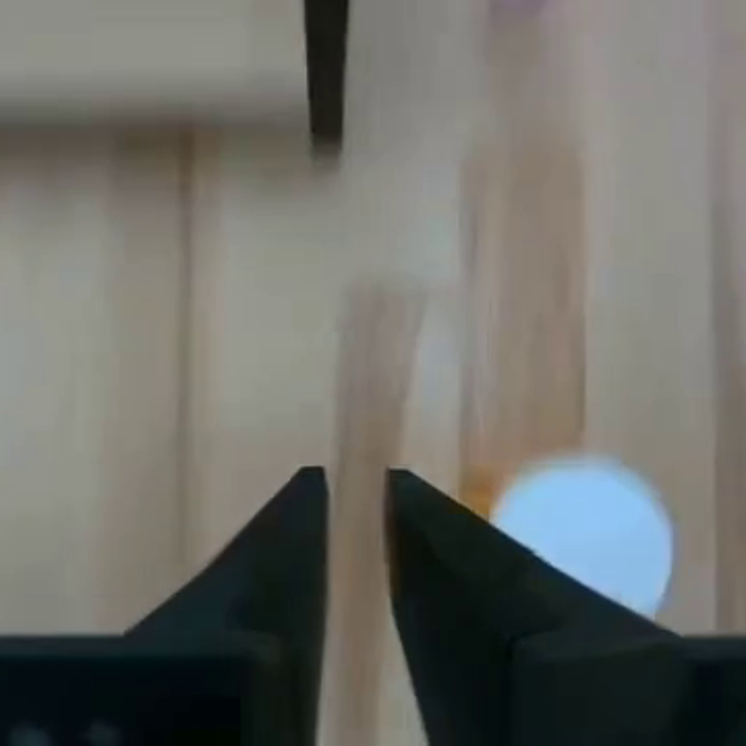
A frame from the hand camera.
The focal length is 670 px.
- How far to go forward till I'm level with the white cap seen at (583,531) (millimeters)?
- Roughly 54 millimeters ahead of the tips.
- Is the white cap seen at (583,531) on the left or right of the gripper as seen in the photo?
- I'd say right.
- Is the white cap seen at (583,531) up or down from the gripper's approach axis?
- It's down.
